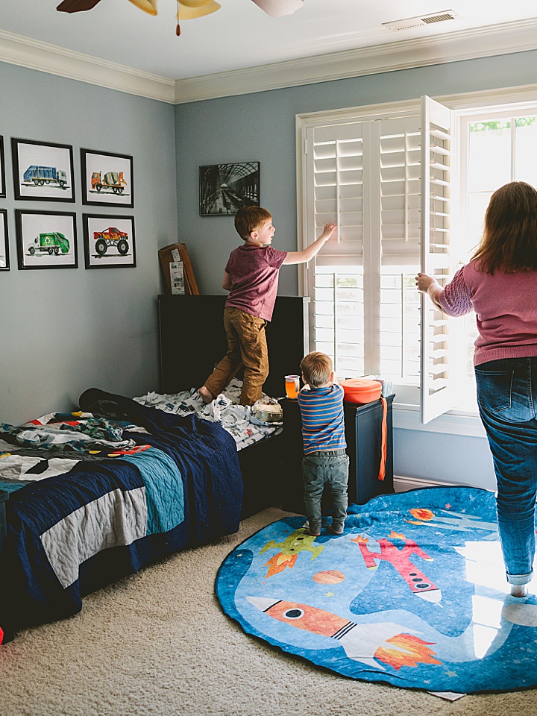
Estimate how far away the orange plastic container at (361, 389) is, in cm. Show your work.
Edges: (339, 384), (382, 384)
Actual size ≈ 22.5 cm
Size in pixels = 382 - 339 = 43 px
Focal length ≈ 700 px
Depth = focal length · actual size / size in pixels = 700 · 22.5 / 43 = 366.3 cm
